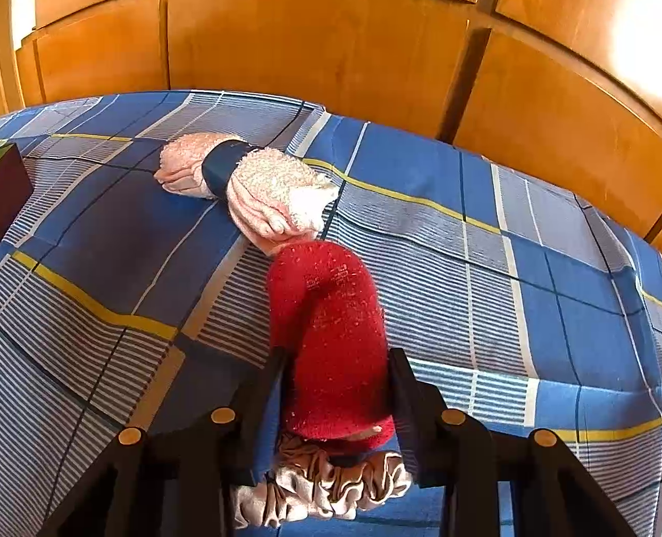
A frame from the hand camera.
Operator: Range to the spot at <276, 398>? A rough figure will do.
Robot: Approx. 9cm.
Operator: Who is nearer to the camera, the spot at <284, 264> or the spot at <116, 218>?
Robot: The spot at <284, 264>.
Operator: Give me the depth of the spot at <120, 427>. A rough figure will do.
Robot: Approx. 10cm.
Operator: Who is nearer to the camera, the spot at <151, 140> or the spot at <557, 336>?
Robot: The spot at <557, 336>.
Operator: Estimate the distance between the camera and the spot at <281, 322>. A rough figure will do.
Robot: Approx. 12cm.
